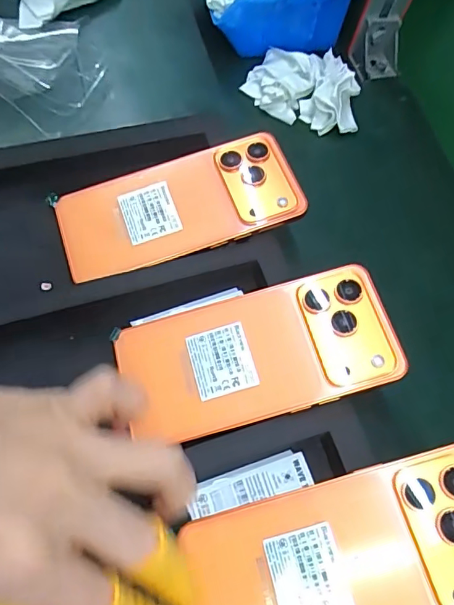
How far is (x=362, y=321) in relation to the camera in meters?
0.29

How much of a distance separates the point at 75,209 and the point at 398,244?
250 millimetres

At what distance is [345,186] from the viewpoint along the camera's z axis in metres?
0.42

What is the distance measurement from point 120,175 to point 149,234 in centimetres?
5.4

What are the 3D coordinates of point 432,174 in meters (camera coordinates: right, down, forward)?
(0.171, -0.107, 0.405)

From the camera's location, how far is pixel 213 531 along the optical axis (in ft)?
0.86

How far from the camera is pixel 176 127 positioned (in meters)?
0.37

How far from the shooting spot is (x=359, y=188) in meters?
0.41

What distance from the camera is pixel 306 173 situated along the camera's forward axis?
1.352ft

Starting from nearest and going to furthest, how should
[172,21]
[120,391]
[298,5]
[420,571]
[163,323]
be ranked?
[120,391], [420,571], [163,323], [298,5], [172,21]

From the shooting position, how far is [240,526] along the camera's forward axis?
0.862 feet

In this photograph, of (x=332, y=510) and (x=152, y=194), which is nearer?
(x=332, y=510)

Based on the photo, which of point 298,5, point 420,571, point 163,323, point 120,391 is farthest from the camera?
point 298,5

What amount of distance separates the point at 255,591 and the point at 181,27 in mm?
472

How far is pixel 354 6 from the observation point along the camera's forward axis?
1.396 feet

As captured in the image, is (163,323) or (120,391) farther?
(163,323)

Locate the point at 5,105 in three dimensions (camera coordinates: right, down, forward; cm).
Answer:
(-17.5, -15.6, 38.0)

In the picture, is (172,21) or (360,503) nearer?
(360,503)

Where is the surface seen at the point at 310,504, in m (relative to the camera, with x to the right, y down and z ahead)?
(0.044, 0.106, 0.264)

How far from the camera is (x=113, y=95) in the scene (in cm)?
41.6

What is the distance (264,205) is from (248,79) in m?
0.16

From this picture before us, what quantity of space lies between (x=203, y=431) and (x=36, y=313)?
12.3 centimetres

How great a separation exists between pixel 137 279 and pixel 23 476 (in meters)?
0.16
